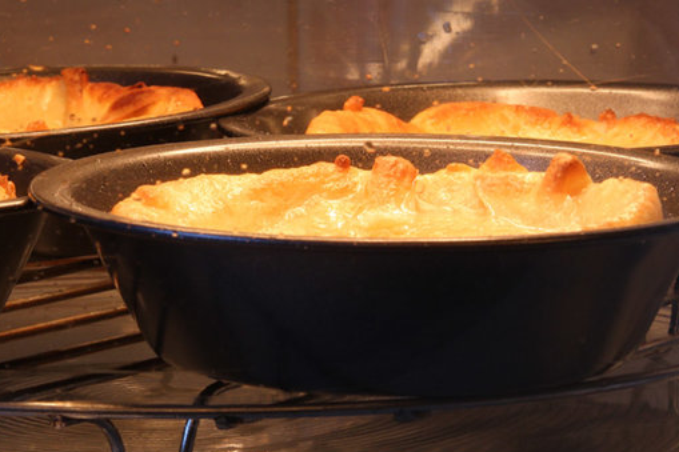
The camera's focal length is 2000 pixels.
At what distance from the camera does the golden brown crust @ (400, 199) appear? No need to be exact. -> Roughly 383 mm.
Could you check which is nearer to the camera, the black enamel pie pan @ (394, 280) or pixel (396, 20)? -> Should be the black enamel pie pan @ (394, 280).
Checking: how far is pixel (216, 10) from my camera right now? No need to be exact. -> 490 mm, roughly.
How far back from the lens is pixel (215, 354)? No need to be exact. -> Somewhere near 344 mm.
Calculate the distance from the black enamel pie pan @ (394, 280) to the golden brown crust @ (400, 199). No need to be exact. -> Around 64 mm.
